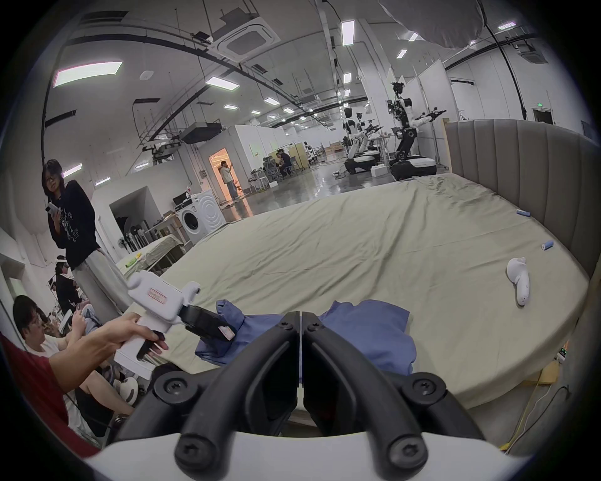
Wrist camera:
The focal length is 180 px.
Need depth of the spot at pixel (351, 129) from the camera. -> 130.5in
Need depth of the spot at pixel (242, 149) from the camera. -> 252.7in
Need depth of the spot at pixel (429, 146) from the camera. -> 103.3in
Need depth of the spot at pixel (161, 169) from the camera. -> 219.6in
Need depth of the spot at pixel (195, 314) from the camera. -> 10.7in
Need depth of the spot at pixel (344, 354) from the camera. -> 2.6in
